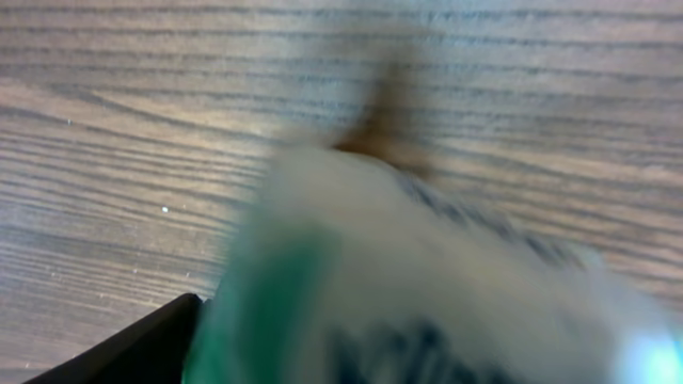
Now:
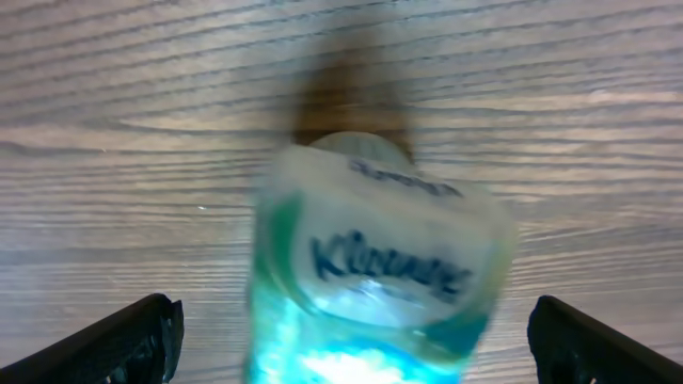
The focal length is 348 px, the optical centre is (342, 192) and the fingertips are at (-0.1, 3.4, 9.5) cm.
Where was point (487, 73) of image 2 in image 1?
[524, 119]
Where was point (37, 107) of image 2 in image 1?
[5, 58]
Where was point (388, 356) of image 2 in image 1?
out of view
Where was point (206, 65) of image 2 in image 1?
[201, 48]
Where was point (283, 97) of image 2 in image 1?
[282, 101]
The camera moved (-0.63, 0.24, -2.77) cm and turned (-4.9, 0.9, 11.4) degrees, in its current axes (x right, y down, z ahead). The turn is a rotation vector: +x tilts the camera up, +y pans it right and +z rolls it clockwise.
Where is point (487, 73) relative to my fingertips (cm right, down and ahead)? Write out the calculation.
Same point in image 1: (524, 119)
Lens distortion: small
Without the rotation = (524, 119) rotated by (4.9, -0.9, -11.4) degrees = (501, 53)
Disparity in y = 53 − 73 = -20 px
Pixels from centre = 53 − 192 = -139 px
Depth = (focal length × move down − pixels from centre × move ahead) ÷ disparity = (348 × 0.24 − (-139) × (-2.77)) ÷ (-20) = (83.52 − 385.03) ÷ (-20) = -301.51 ÷ (-20) = 15.1 cm
Right of the camera = (x − centre x) × depth ÷ focal length = (487 − 342) × 15.1 ÷ 348 = 6.3 cm
Down from the camera = (y − centre y) × depth ÷ focal length = (73 − 192) × 15.1 ÷ 348 = -5.2 cm
Offset = (right, down, depth) − fingertips = (6.3, -5.2, 15.1) − (-0.1, 3.4, 9.5) = (6.4, -8.6, 5.6) cm
Is that point where the fingertips would close? no
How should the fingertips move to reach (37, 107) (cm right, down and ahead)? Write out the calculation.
Same point in image 1: (5, 58)
Lens distortion: small
Without the rotation = (5, 58) rotated by (4.9, -0.9, -11.4) degrees = (-40, 95)
Disparity in x = -40 − 37 = -77 px
Pixels from centre = -40 − 342 = -382 px
Depth = (focal length × move right − pixels from centre × move ahead) ÷ disparity = (348 × (-0.63) − (-382) × (-2.77)) ÷ (-77) = (-219.24 − 1058.14) ÷ (-77) = -1277.38 ÷ (-77) = 16.6 cm
Right of the camera ≈ -14.7 cm
Down from the camera ≈ -4.1 cm
Offset = (right, down, depth) − fingertips = (-14.7, -4.1, 16.6) − (-0.1, 3.4, 9.5) = (-14.6, -7.5, 7.1) cm
Is that point where the fingertips would close? no
